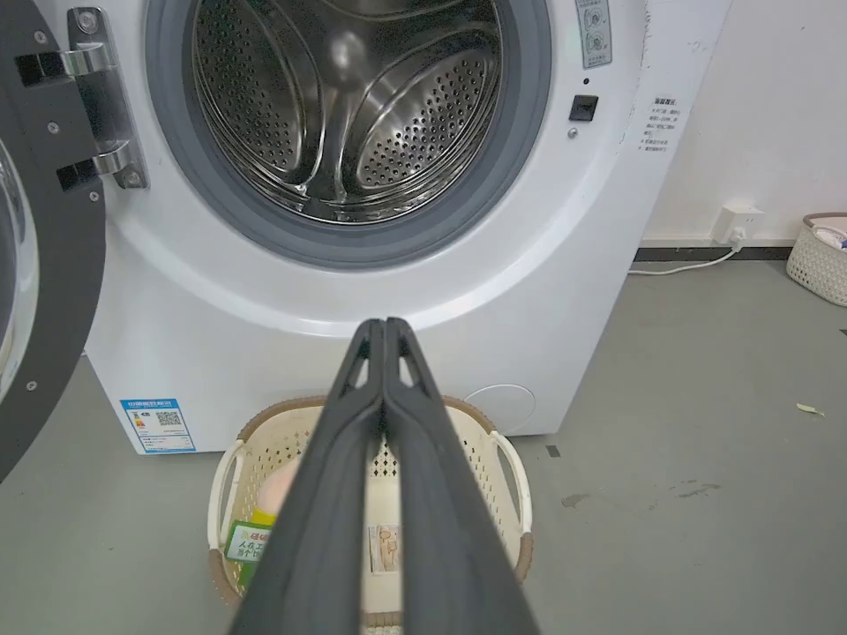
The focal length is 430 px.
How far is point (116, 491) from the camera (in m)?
0.580
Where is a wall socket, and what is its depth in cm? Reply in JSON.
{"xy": [740, 217], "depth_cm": 101.7}
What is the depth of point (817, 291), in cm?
101.5
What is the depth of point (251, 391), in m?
0.528
